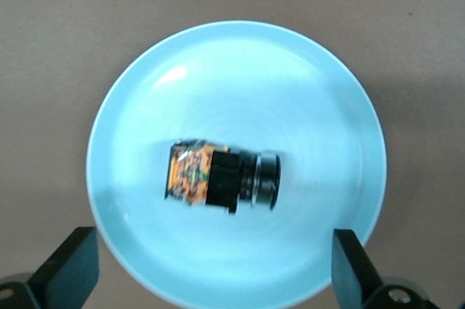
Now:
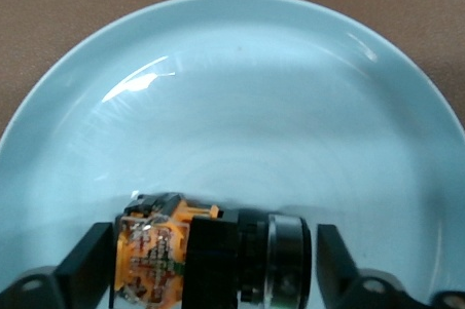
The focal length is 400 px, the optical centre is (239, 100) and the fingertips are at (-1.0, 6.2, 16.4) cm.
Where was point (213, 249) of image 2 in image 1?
[224, 167]
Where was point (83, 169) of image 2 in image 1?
[146, 122]
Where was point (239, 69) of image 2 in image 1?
[243, 65]
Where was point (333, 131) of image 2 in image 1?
[300, 107]
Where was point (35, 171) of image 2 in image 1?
[118, 123]
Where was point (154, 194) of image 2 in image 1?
[189, 139]
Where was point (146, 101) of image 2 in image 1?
[185, 83]
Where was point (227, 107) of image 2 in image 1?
[235, 88]
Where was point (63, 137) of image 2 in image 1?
[134, 104]
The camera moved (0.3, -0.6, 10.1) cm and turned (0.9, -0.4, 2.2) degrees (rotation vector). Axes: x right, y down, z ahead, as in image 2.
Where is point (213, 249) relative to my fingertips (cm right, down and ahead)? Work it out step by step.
In image 1: (224, 167)
Lens distortion: small
Without the rotation = (224, 167) rotated by (-0.9, 0.4, -2.2) degrees = (229, 174)
Disparity in y = 174 - 249 = -75 px
Pixels from centre = 174 - 100 = 74 px
Depth = (focal length * move down - pixels from centre * move ahead) / disparity = (400 * (-0.6) - 74 * 10.1) / (-75) = (-240 - 747.4) / (-75) = -987.4 / (-75) = 13.2 cm
Right of the camera = (x - centre x) * depth / focal length = (213 - 239) * 13.2 / 400 = -0.9 cm
Down from the camera = (y - centre y) * depth / focal length = (249 - 100) * 13.2 / 400 = 4.9 cm
Offset = (right, down, depth) - fingertips = (-0.9, 4.9, 13.2) - (-1.0, 6.2, 16.4) = (0.1, -1.3, -3.2) cm
Between the fingers? maybe
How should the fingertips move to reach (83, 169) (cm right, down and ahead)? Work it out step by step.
In image 1: (146, 122)
Lens distortion: small
Without the rotation = (146, 122) rotated by (-0.9, 0.4, -2.2) degrees = (150, 132)
Disparity in x = 150 - 83 = 67 px
Pixels from centre = 150 - 239 = -89 px
Depth = (focal length * move right - pixels from centre * move ahead) / disparity = (400 * 0.3 - (-89) * 10.1) / 67 = (120 - (-898.9)) / 67 = 1018.9 / 67 = 15.2 cm
Right of the camera = (x - centre x) * depth / focal length = (83 - 239) * 15.2 / 400 = -5.9 cm
Down from the camera = (y - centre y) * depth / focal length = (169 - 100) * 15.2 / 400 = 2.6 cm
Offset = (right, down, depth) - fingertips = (-5.9, 2.6, 15.2) - (-1.0, 6.2, 16.4) = (-4.9, -3.6, -1.2) cm
Between the fingers? no
